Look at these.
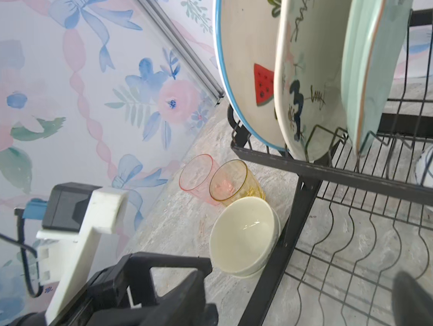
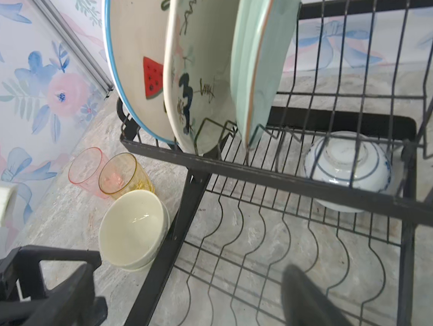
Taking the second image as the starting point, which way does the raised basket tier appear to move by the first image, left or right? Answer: right
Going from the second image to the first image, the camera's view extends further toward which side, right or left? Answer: left
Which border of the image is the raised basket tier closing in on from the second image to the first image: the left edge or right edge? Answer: right edge
